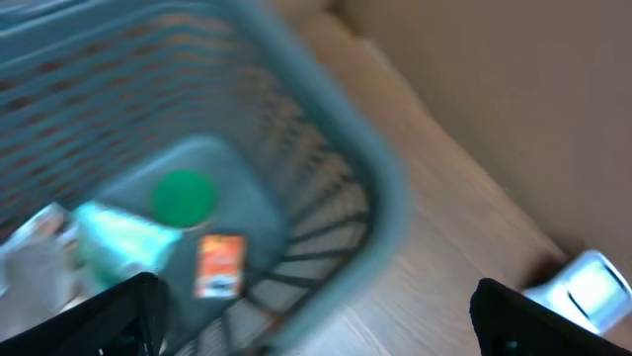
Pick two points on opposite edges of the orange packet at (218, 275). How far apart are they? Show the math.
Real span ~ 7.7 cm
Edge pixels: (217, 297), (222, 235)
Span in the image = sqrt((222 - 217)**2 + (297 - 235)**2) = 62 px
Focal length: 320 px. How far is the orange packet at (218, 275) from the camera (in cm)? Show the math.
Distance = focal length * real span / span in the image = 320 * 7.7 / 62 = 39.7 cm
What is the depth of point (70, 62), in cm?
25.9
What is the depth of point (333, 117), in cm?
25.9
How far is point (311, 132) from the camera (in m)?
0.293
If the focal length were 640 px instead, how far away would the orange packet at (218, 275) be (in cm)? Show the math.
Distance = focal length * real span / span in the image = 640 * 7.7 / 62 = 79.5 cm
